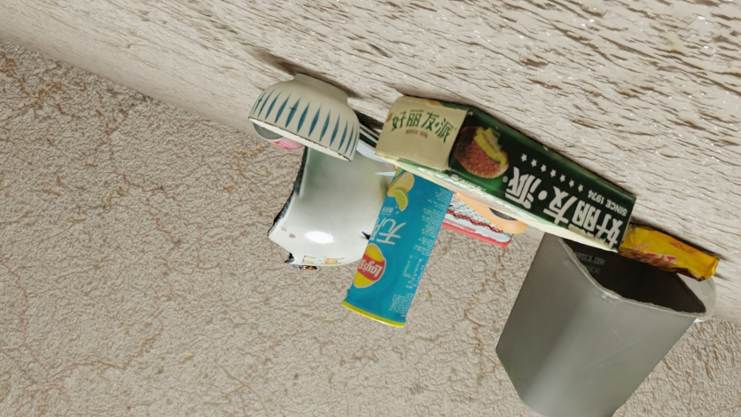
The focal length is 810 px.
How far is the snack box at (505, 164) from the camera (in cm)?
76.2
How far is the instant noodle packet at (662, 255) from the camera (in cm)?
104.6
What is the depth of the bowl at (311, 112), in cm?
86.2
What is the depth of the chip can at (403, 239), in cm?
87.4
